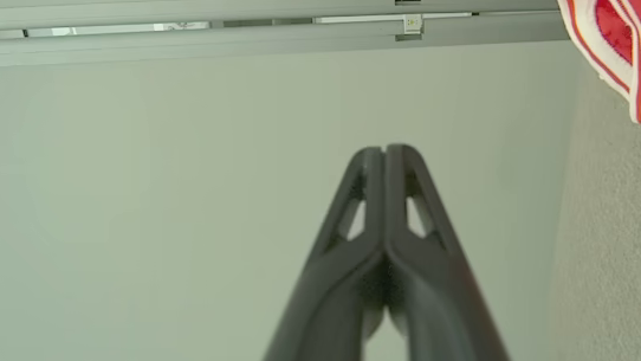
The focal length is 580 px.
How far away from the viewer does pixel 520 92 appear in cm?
74.2

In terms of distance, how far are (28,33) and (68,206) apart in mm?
263

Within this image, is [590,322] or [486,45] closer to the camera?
[590,322]

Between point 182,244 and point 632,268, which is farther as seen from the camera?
point 182,244

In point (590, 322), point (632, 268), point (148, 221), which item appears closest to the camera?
point (632, 268)

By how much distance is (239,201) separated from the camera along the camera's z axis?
87.1 centimetres

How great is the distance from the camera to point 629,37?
23.3 cm

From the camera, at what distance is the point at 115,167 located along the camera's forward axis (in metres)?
0.859

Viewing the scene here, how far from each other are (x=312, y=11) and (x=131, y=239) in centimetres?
45.3

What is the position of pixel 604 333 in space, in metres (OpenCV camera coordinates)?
(0.190, 0.101, 0.384)

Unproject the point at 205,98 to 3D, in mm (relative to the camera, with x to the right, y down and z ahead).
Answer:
(-155, -112, 796)

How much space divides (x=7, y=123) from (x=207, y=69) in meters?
0.301

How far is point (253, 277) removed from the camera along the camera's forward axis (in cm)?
93.2

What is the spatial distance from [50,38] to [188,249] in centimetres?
36.0

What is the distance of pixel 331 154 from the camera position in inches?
32.20

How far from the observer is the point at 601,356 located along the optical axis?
1.312 ft

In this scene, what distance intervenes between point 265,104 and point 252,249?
0.238 m

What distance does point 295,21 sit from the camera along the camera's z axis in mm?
736

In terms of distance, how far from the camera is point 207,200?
873mm

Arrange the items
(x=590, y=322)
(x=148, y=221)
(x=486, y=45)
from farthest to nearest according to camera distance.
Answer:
(x=148, y=221) → (x=486, y=45) → (x=590, y=322)

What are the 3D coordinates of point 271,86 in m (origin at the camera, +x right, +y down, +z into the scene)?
(-0.064, -0.127, 0.778)

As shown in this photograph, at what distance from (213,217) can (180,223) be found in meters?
0.052
